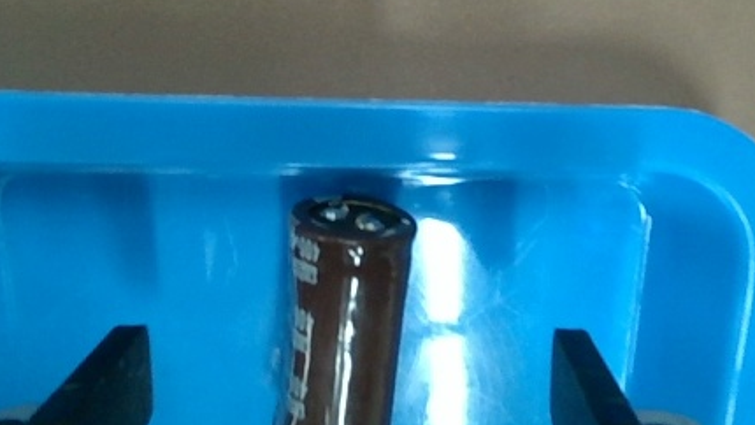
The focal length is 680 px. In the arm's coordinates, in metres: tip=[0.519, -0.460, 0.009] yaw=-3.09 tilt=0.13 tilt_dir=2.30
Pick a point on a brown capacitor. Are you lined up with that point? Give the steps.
Brown capacitor: pixel (348, 387)
Where the gripper would land: (350, 368)
Error right in the picture ≈ -0.001 m
Error up in the picture ≈ 0.003 m
Picture right, in the arm's axes = (cos(yaw), sin(yaw)) = (cos(-3.09), sin(-3.09)) = (-0.999, -0.052)
Picture up, in the arm's axes = (-sin(yaw), cos(yaw)) = (0.052, -0.999)
Move = error right × picture right + error up × picture up = -0.001 × (-0.999, -0.052) + 0.003 × (0.052, -0.999) = (0.001, -0.003) m
Target = tip + move = (0.519, -0.460) + (0.001, -0.003) = (0.520, -0.463) m
Distance to move = √(0.001² + (-0.003)²) = 0.003 m
Lined up (within 0.02 m)? 0.003 < 0.02, so yes
